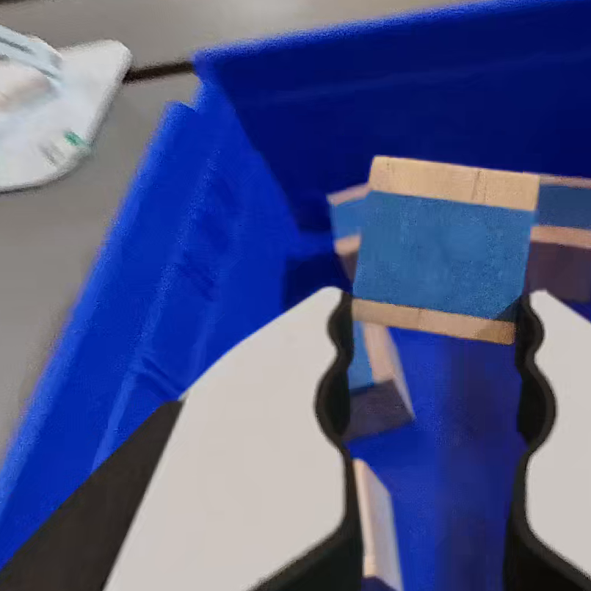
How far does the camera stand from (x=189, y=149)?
26.2cm

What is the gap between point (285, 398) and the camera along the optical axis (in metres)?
0.097

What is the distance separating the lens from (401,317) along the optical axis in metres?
0.134

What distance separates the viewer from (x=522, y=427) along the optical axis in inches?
4.07

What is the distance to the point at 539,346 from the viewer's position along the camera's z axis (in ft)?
0.334

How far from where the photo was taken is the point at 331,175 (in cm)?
31.1

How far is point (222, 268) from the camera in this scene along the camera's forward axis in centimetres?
26.9

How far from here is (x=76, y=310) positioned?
0.206 meters
